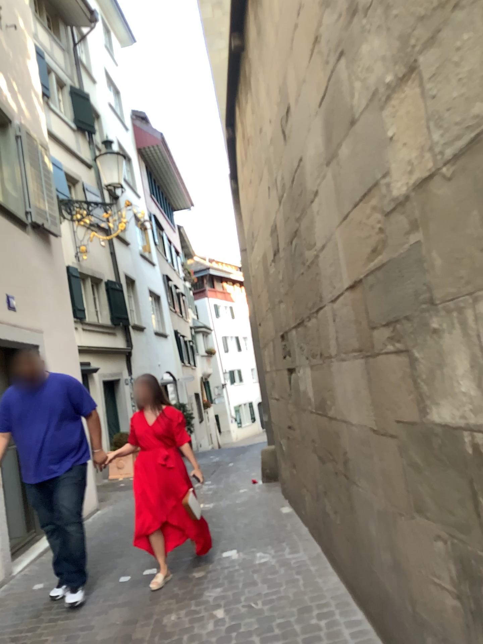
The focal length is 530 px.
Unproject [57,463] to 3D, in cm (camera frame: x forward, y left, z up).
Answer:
(385, 133, -107)

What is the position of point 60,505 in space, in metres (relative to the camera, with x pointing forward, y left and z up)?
(3.83, 1.30, -1.38)

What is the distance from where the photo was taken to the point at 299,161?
2943 millimetres

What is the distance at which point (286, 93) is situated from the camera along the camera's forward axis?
3096 mm

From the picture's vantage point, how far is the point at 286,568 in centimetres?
356

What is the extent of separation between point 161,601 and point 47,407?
1536mm

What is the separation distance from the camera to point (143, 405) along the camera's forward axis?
424 centimetres

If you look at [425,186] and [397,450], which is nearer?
[425,186]

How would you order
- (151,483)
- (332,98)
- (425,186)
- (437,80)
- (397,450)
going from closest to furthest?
(437,80), (425,186), (397,450), (332,98), (151,483)

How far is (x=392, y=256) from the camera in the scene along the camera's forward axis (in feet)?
5.78

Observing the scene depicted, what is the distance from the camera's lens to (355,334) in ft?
7.54

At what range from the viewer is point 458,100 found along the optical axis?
1.30 metres

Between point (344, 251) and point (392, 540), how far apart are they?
118 cm

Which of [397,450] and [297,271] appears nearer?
[397,450]

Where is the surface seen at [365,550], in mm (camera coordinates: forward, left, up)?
(2480, -582, -1103)

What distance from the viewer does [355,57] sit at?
189 cm

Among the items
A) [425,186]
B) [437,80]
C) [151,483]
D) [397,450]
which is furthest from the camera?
[151,483]

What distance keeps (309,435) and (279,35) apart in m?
2.58

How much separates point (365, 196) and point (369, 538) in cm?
151

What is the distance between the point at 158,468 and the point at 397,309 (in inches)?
113

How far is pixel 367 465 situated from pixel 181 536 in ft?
7.55

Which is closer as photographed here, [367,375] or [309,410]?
[367,375]

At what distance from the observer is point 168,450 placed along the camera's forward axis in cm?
415
